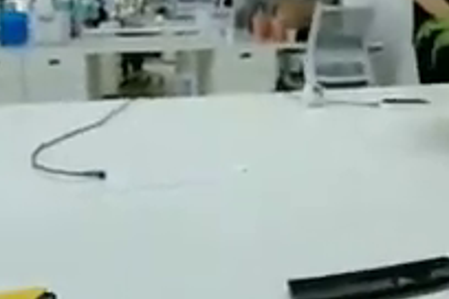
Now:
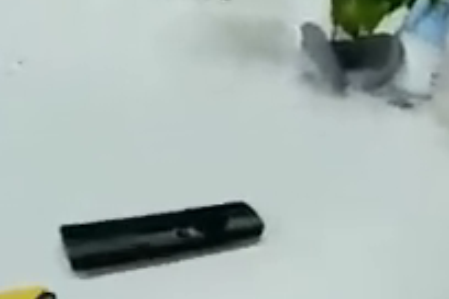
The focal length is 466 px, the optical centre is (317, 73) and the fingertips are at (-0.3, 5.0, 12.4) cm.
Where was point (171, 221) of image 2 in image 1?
[384, 273]
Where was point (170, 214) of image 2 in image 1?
[383, 268]
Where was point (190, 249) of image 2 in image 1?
[400, 292]
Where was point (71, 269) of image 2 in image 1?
out of view
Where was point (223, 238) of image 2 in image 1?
[428, 283]
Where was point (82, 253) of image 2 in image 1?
out of view
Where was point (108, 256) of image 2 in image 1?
out of view
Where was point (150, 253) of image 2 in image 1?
[366, 297]
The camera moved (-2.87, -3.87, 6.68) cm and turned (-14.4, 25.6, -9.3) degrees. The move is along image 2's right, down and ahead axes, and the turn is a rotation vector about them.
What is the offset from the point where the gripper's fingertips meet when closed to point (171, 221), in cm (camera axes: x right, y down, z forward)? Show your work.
Match in image 1: (384, 273)
Lens distortion: too large to triangulate
Depth ≈ 30.7 cm
Right of the camera ≈ -10.3 cm
Down from the camera ≈ 10.5 cm
From the fingertips = (right, down, depth) - fingertips = (-10.3, 10.5, 30.7) - (-0.3, 5.0, 12.4) = (-10.0, 5.5, 18.3) cm
Between the fingers? no
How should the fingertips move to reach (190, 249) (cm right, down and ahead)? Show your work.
Match in image 1: (400, 292)
Lens distortion: too large to triangulate
Depth ≈ 29.6 cm
Right of the camera ≈ -8.7 cm
Down from the camera ≈ 12.1 cm
From the fingertips = (right, down, depth) - fingertips = (-8.7, 12.1, 29.6) - (-0.3, 5.0, 12.4) = (-8.4, 7.1, 17.2) cm
Between the fingers? no
